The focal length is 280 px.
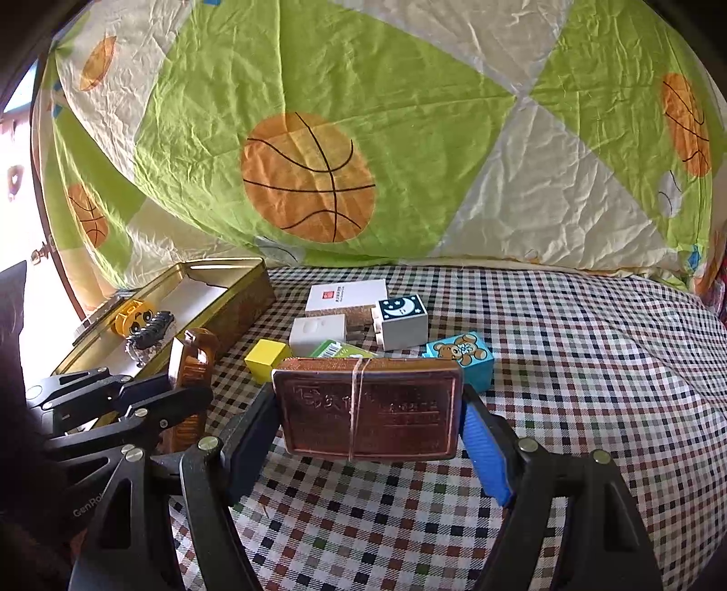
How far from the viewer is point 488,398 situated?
6.77 inches

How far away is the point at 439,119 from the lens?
0.709 feet

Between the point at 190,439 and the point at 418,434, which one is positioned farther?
the point at 190,439

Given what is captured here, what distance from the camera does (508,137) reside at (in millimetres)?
211

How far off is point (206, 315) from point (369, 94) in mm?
260

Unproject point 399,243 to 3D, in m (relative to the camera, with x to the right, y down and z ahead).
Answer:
(0.037, -0.077, 0.303)

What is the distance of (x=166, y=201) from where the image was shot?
12.40 inches

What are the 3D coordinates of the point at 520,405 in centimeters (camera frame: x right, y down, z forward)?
(10.5, 6.3, 16.2)

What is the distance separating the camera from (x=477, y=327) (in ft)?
0.78

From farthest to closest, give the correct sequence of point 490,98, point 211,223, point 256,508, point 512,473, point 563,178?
point 211,223 > point 563,178 > point 490,98 > point 256,508 > point 512,473

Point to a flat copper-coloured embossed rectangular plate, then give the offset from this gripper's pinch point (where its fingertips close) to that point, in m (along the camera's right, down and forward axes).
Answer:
[367, 407], offset (-0.001, -0.001, -0.030)

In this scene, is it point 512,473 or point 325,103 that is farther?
point 325,103

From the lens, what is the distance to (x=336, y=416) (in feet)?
0.33

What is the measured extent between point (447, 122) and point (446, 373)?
244 millimetres

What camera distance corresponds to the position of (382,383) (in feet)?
0.32

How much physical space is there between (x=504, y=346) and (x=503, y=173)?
6.80 inches

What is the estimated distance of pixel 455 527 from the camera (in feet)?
0.35

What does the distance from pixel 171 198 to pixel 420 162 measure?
340 mm
